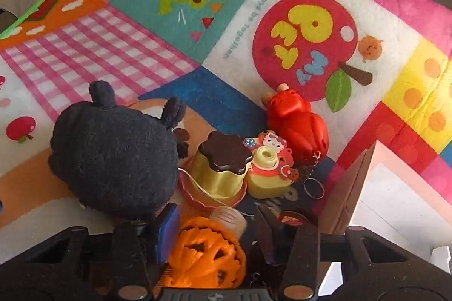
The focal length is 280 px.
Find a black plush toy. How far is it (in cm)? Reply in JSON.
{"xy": [116, 159], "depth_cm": 14.8}
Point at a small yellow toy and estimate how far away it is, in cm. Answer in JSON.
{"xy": [268, 175], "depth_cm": 22.5}
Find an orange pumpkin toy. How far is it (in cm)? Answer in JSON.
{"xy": [204, 252], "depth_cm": 12.5}
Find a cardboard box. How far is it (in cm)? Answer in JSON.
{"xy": [400, 191], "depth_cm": 22.6}
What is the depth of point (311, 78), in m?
0.301
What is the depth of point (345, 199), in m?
0.193
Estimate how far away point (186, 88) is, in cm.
30.6
